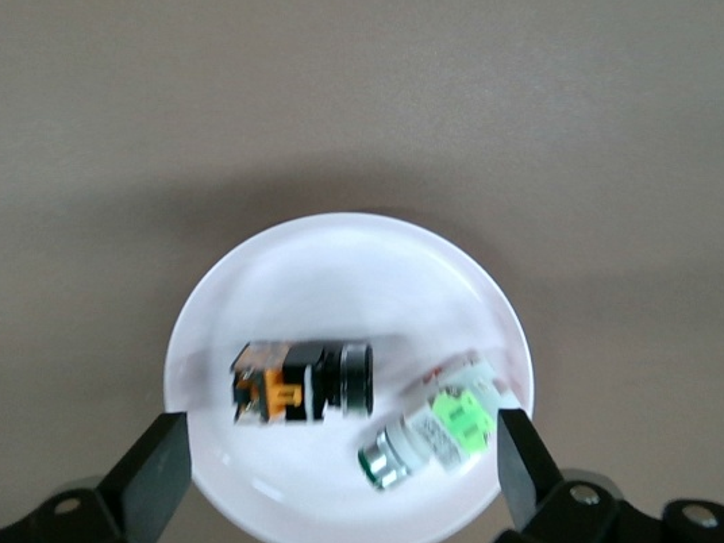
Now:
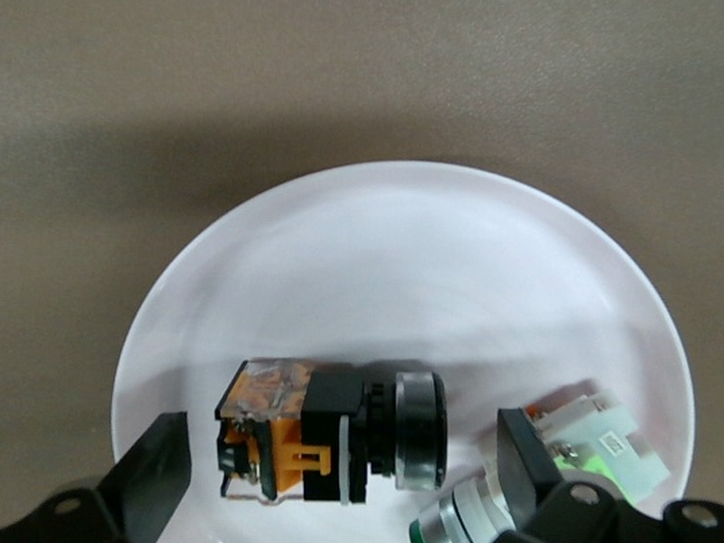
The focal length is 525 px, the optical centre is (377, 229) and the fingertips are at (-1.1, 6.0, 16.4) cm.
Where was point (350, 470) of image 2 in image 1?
[313, 402]
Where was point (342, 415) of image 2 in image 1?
[307, 366]
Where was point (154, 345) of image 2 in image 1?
[190, 334]
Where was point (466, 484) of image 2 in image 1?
[394, 422]
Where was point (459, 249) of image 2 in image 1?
[384, 266]
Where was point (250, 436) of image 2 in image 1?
[252, 383]
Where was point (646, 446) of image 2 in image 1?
[504, 386]
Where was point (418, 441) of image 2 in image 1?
[354, 385]
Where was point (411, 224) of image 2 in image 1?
[353, 251]
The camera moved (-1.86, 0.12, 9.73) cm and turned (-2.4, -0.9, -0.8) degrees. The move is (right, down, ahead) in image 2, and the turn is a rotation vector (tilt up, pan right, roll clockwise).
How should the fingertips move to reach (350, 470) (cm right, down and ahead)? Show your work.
Same point in image 1: (313, 402)
Lens distortion: small
With the camera's turn undone = (313, 402) rotated by (2.4, 0.9, 0.8) degrees = (320, 377)
Disparity in y = 377 - 470 = -93 px
Pixels from centre = 377 - 229 = 148 px
Depth = (focal length · move down - pixels from centre · move ahead) / disparity = (525 · 0.12 - 148 · 9.73) / (-93) = (63 - 1440.04) / (-93) = -1377.04 / (-93) = 14.8 cm
Right of the camera = (x - centre x) · depth / focal length = (350 - 377) · 14.8 / 525 = -0.8 cm
Down from the camera = (y - centre y) · depth / focal length = (470 - 229) · 14.8 / 525 = 6.8 cm
From the fingertips = (right, down, depth) - fingertips = (-0.8, 6.8, 14.8) - (-1.1, 6.0, 16.4) = (0.3, 0.8, -1.6) cm
Would closing now pinch that exact spot? yes
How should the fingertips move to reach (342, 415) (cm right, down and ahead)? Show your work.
Same point in image 1: (307, 366)
Lens distortion: small
With the camera's turn undone = (307, 366) rotated by (2.4, 0.9, 0.8) degrees = (314, 342)
Disparity in y = 342 - 415 = -73 px
Pixels from centre = 342 - 229 = 113 px
Depth = (focal length · move down - pixels from centre · move ahead) / disparity = (525 · 0.12 - 113 · 9.73) / (-73) = (63 - 1099.49) / (-73) = -1036.49 / (-73) = 14.2 cm
Right of the camera = (x - centre x) · depth / focal length = (342 - 377) · 14.2 / 525 = -0.9 cm
Down from the camera = (y - centre y) · depth / focal length = (415 - 229) · 14.2 / 525 = 5.0 cm
From the fingertips = (right, down, depth) - fingertips = (-0.9, 5.0, 14.2) - (-1.1, 6.0, 16.4) = (0.2, -1.0, -2.2) cm
Would closing now pinch that exact spot? maybe
